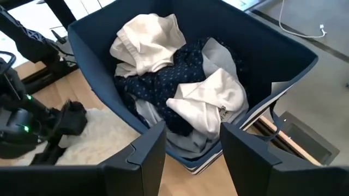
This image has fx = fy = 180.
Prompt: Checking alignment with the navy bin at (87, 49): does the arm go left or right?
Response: Left.

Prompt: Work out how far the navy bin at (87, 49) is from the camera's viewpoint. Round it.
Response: Roughly 38 centimetres.

